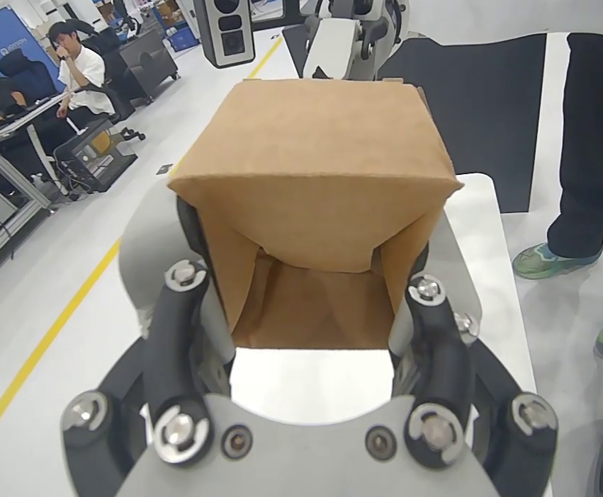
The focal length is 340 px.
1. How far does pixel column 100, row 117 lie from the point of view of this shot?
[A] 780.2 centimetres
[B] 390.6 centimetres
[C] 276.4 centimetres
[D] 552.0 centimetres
[C] 276.4 centimetres
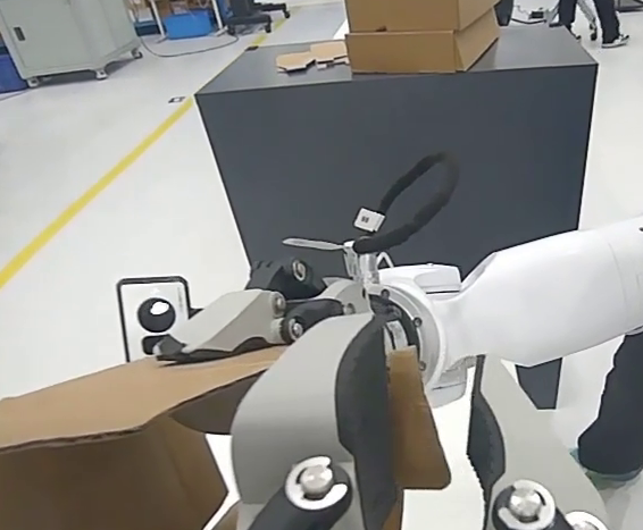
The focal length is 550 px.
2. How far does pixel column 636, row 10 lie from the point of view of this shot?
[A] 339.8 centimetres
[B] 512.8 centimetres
[B] 512.8 centimetres
